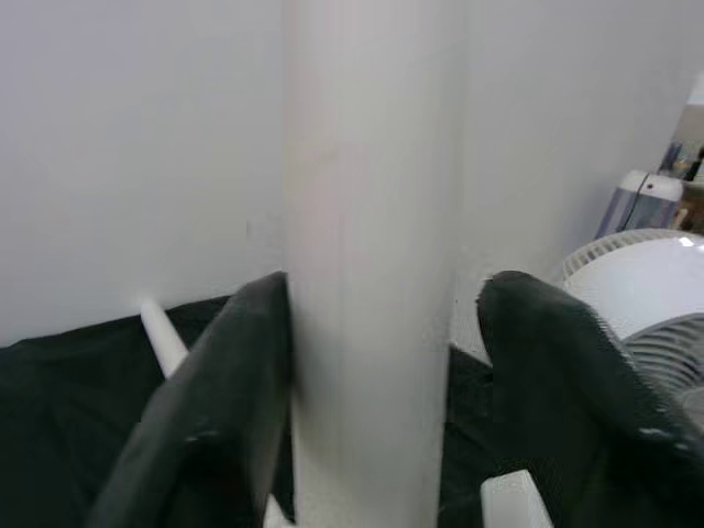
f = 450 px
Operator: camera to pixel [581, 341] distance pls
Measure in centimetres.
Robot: Pixel [581, 341] sits about 6.6 centimetres away.
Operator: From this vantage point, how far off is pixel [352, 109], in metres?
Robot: Depth: 0.073 metres.
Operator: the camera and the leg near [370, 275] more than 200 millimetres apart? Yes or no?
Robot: No.
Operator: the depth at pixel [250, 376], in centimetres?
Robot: Close to 6.1 centimetres.
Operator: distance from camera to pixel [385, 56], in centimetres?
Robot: About 7.1 centimetres.
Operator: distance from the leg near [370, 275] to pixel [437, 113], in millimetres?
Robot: The distance is about 29 millimetres.
